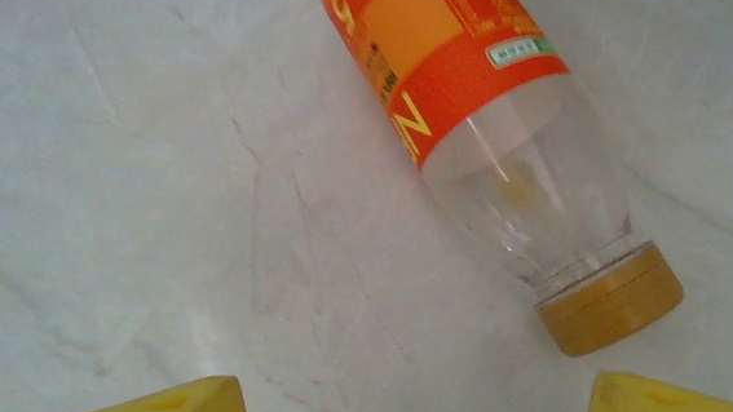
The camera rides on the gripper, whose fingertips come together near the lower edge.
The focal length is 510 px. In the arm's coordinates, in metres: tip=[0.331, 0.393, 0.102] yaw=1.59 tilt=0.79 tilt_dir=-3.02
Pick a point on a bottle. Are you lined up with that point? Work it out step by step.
Bottle: pixel (493, 119)
Where the gripper would land, going straight down: (441, 394)
Error right in the image ≈ 0.020 m
Error up in the image ≈ 0.075 m
Image right, in the arm's axes = (cos(yaw), sin(yaw)) = (cos(1.59), sin(1.59)) = (-0.019, 1.000)
Image up, in the arm's axes = (-sin(yaw), cos(yaw)) = (-1.000, -0.019)
Move = error right × image right + error up × image up = 0.020 × (-0.019, 1.000) + 0.075 × (-1.000, -0.019) = (-0.075, 0.019) m
Target = tip + move = (0.331, 0.393) + (-0.075, 0.019) = (0.256, 0.412) m
Distance to move = √((-0.075)² + 0.019²) = 0.077 m
Lined up (within 0.02 m)? 0.077 ≥ 0.02, so no
